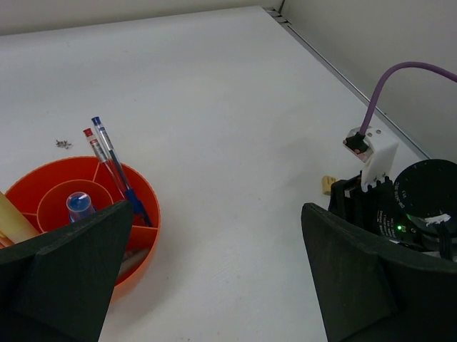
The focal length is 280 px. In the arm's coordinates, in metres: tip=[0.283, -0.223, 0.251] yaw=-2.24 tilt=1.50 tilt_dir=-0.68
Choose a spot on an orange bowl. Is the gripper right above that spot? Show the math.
Orange bowl: at (146, 213)
Where the gripper would land: (169, 297)
Error right in the image ≈ -0.042 m
Error up in the image ≈ 0.071 m
Image right, in the arm's axes = (cos(yaw), sin(yaw)) = (cos(-2.24), sin(-2.24)) = (-0.620, -0.784)
Image up, in the arm's axes = (-sin(yaw), cos(yaw)) = (0.784, -0.620)
Move = error right * image right + error up * image up = -0.042 * (-0.620, -0.784) + 0.071 * (0.784, -0.620) = (0.082, -0.011) m
Target = tip + move = (0.283, -0.223) + (0.082, -0.011) = (0.365, -0.234) m
Distance to move = sqrt(0.082^2 + (-0.011)^2) = 0.083 m
Lined up (within 0.02 m)? 0.083 >= 0.02, so no
